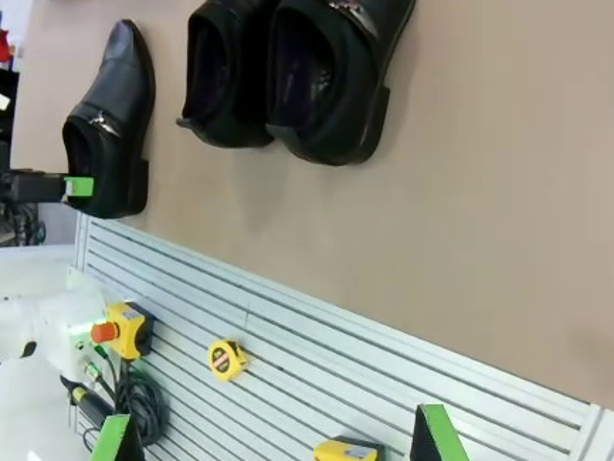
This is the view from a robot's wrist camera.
camera to the point at (x=165, y=397) distance pls
Answer: 874 millimetres
What's the camera depth reading for the point at (x=406, y=409)?
Answer: 585 millimetres
How far off is the point at (x=284, y=214) from whoever took this picture?
Answer: 517 millimetres
quick q: the point at (x=17, y=239) under 1000 millimetres from the cam? True or false?
Answer: false
Tell me the distance from the camera to the point at (x=189, y=41).
Answer: 467 millimetres
